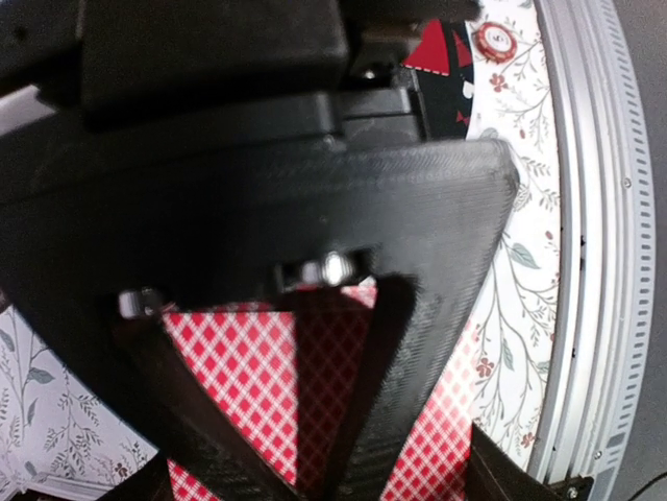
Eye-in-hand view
From where this photo was taken, how far away is the spot at pixel (59, 277)? It's 0.033 m away.
The spot at pixel (341, 316) is how far from the camera? 0.063 m, roughly.
is the camera less than 0.022 m away from the spot at pixel (361, 263) No
Taking 0.1 m as the threshold, is the spot at pixel (50, 358) beyond it from the camera? Yes
I'd like the distance from the camera to the spot at pixel (563, 400). Looks like 0.253 m.
Work out how far the spot at pixel (50, 358) is from the spot at pixel (507, 139). That's roughly 0.437 m.
